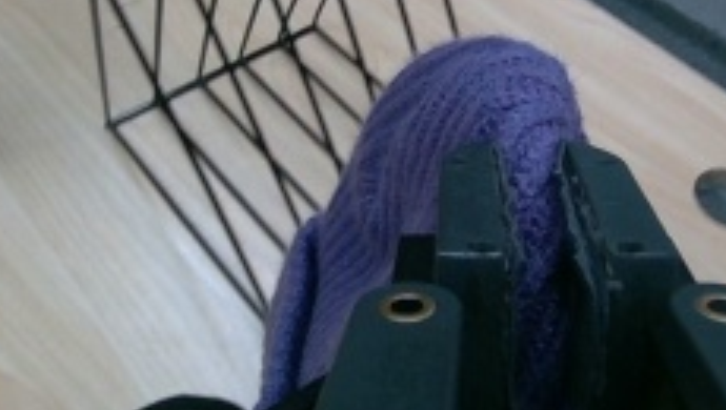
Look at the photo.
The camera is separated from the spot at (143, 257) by 400 mm.
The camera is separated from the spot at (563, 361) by 92 mm.
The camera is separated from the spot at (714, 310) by 68 mm.
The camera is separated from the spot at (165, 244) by 405 mm.
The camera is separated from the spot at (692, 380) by 62 mm.
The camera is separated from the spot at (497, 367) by 80 mm.
